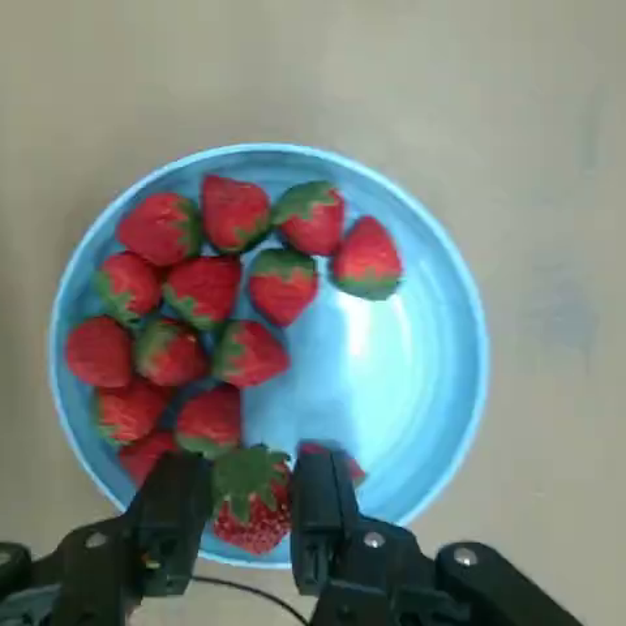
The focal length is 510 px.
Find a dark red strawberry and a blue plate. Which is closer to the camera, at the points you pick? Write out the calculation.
Dark red strawberry: at (309, 214), depth ≈ 20.4 cm
Blue plate: at (384, 381), depth ≈ 24.6 cm
Depths: 20.4 < 24.6
Closer: dark red strawberry
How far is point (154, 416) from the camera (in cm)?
23.2
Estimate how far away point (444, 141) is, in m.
0.230
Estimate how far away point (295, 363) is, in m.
0.245
